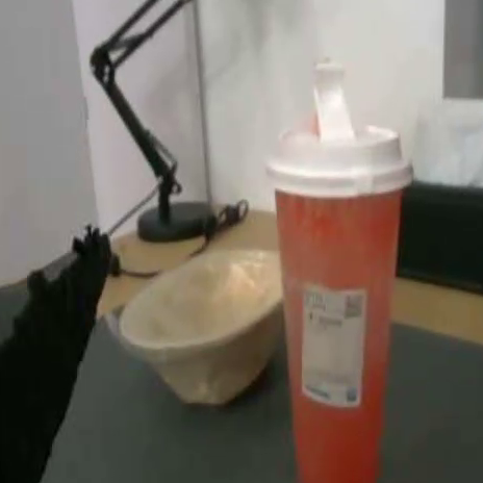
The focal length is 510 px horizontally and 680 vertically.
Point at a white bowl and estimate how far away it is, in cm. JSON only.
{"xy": [223, 332], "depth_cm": 40.4}
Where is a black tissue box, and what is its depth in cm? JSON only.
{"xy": [469, 238], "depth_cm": 62.6}
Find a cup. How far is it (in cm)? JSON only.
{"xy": [340, 176], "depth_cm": 27.5}
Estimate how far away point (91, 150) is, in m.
1.334
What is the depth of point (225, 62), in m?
1.047
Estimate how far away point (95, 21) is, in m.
1.233
